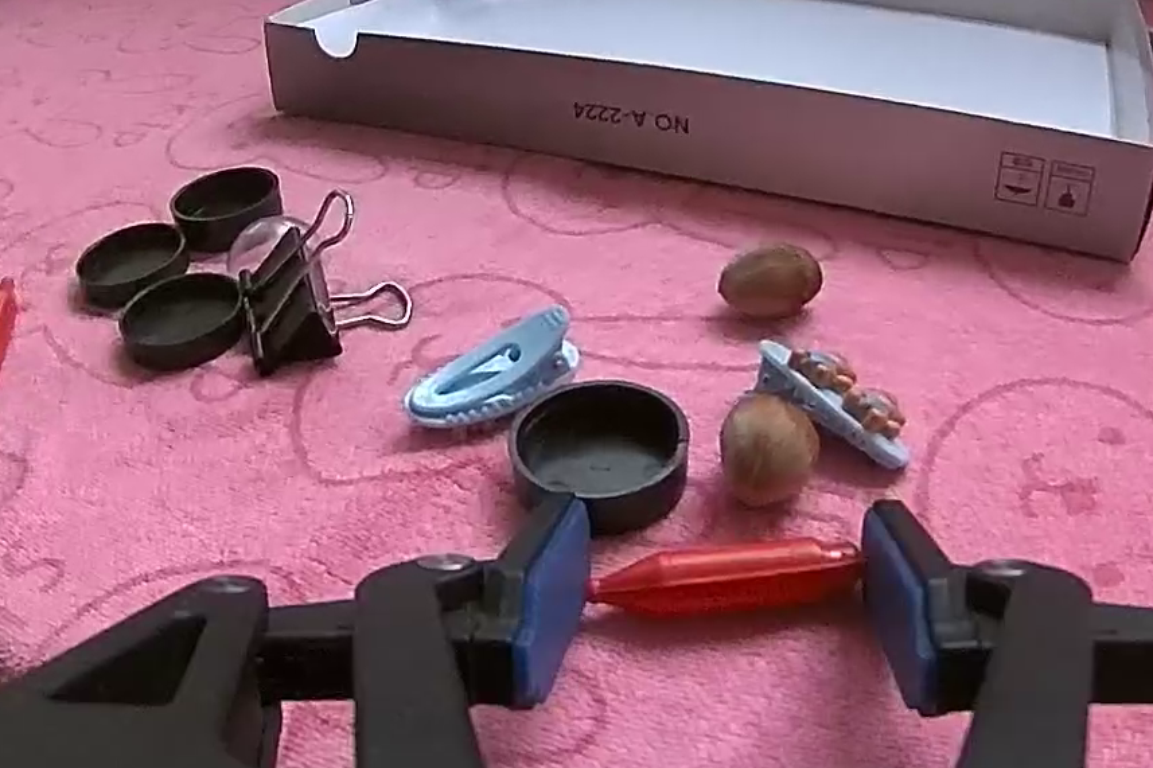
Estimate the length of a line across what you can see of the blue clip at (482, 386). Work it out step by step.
True size ≈ 3.6 cm
Opposite edges: (419, 425), (568, 335)
Size in pixels = √((568 - 419)² + (425 - 335)²) = 174 px
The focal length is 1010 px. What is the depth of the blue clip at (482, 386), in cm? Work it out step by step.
Depth = focal length × true size / size in pixels = 1010 × 3.6 / 174 = 20.9 cm
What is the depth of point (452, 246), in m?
0.26
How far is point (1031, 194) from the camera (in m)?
0.26
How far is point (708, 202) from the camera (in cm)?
28.8
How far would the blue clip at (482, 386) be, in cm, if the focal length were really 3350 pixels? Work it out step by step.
Depth = focal length × true size / size in pixels = 3350 × 3.6 / 174 = 69.3 cm
